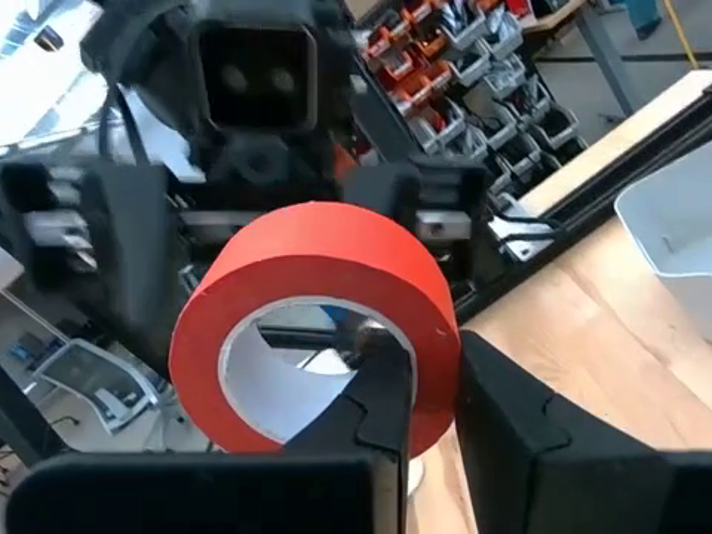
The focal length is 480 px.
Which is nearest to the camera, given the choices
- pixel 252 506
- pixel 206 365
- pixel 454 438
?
pixel 252 506

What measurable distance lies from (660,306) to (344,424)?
414mm

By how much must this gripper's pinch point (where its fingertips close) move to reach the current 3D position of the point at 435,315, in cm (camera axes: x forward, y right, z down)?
(-1.7, -0.1, -1.0)

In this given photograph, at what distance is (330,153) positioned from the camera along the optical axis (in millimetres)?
198

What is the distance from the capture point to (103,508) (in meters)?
0.04

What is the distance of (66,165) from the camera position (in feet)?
0.57

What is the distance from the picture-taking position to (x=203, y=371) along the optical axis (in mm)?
99

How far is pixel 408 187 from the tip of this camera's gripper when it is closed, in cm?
8.2

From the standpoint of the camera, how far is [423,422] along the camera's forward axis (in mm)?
101

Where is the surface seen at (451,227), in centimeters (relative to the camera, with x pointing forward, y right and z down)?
(19.4, 3.9, -1.6)

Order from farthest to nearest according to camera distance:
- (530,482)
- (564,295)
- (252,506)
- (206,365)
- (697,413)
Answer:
1. (564,295)
2. (697,413)
3. (206,365)
4. (530,482)
5. (252,506)

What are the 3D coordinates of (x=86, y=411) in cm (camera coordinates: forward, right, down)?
(317.6, -173.9, 93.7)

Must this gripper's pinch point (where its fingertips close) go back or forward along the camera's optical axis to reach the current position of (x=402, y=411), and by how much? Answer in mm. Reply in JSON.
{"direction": "back", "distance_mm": 39}

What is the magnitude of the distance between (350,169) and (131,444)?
355.6 centimetres

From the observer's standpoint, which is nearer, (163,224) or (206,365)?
(206,365)

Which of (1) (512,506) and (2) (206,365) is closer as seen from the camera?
(1) (512,506)

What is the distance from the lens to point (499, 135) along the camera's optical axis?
2.06 m

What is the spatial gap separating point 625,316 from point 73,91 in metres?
4.31

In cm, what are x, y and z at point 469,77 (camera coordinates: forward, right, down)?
(197.7, 47.4, -78.7)

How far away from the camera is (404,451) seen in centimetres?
6.9

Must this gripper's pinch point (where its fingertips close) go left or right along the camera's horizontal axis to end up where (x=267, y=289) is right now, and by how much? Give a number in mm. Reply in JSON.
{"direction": "left", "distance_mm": 33}

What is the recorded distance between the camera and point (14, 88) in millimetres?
3622

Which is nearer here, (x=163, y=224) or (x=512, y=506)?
(x=512, y=506)

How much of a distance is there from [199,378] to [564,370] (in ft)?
1.26

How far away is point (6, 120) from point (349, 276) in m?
4.53

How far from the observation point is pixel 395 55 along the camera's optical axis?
2010mm

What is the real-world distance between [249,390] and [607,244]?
48.6 centimetres
